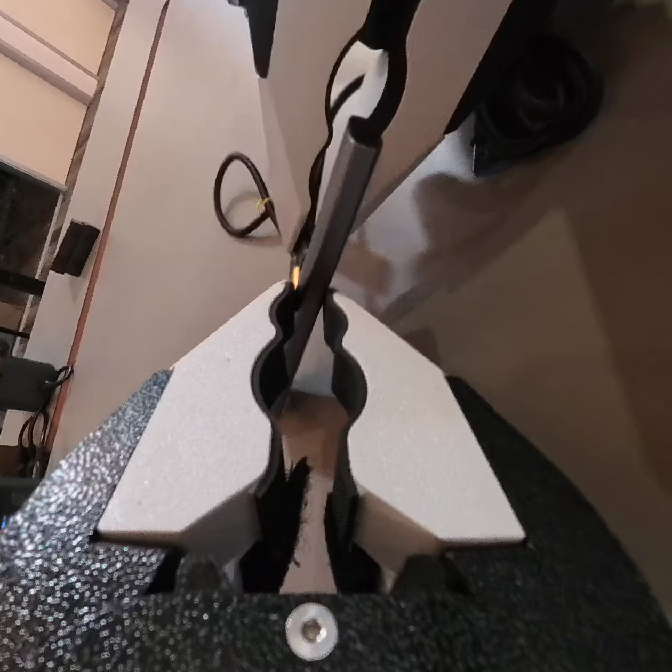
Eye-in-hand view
When you look at this picture and think about how far things are from the camera, which would you say is nearer, point 70,145 or point 329,353? Answer: Point 329,353
Point 172,335 or point 452,304: which one is farther away from the camera? Answer: Point 172,335
please estimate depth for point 364,168 Answer: 4.4 in
Please tell me the depth of point 445,38 as seen from the camera. Answer: 4.9 in
